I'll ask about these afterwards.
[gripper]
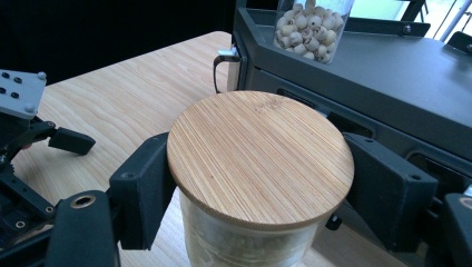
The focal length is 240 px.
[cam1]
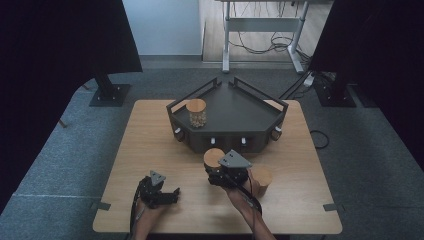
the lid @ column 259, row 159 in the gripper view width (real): 0.062 m
